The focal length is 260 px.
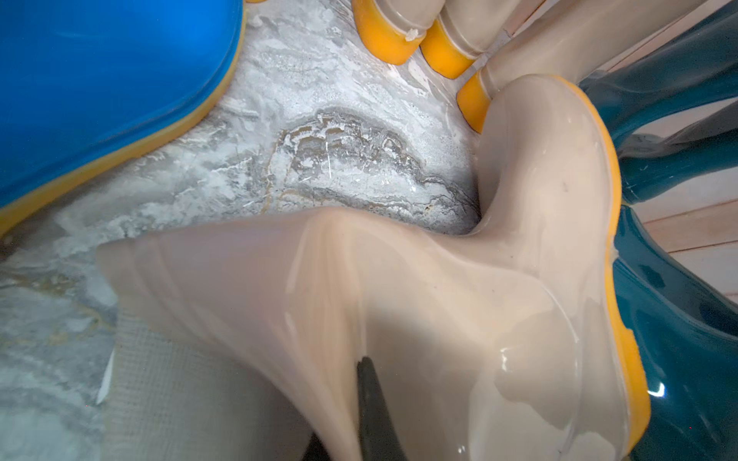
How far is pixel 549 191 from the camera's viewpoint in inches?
5.80

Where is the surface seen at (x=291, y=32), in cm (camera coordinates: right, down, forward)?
(-4.9, -14.1, 20.0)

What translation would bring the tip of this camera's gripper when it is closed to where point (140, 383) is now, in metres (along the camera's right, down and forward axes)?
(-0.085, 0.007, 0.007)

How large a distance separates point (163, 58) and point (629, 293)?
31.3 cm

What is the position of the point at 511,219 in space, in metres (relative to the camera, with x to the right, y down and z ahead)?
(0.089, -0.004, 0.146)

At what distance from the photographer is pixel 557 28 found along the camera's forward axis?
19.6 cm

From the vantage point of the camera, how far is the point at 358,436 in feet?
0.21

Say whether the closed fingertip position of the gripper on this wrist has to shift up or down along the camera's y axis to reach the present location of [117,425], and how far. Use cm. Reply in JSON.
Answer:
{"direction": "down", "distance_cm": 1.9}

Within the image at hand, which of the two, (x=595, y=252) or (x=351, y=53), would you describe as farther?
(x=351, y=53)

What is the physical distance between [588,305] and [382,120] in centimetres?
17.6

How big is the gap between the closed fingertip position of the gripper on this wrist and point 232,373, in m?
0.06

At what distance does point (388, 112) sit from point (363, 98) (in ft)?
0.08

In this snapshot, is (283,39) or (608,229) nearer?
(608,229)

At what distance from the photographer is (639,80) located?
267 mm

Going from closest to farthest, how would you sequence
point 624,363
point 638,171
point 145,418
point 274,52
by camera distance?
point 145,418, point 624,363, point 274,52, point 638,171

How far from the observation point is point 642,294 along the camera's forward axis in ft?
0.62

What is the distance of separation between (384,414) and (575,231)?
14.5cm

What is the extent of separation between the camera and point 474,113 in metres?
0.26

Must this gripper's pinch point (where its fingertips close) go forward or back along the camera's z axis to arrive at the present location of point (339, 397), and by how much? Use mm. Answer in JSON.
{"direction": "back", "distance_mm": 21}

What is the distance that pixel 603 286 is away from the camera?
5.53 inches

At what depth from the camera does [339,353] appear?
8.9 centimetres

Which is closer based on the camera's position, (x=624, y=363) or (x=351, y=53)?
(x=624, y=363)

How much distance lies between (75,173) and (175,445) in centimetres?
10.7

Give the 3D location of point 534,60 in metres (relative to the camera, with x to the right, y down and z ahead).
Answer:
(0.148, -0.127, 0.210)

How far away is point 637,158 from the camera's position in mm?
308

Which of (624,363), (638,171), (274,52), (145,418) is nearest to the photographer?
(145,418)

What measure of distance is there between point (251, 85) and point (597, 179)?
0.716 feet
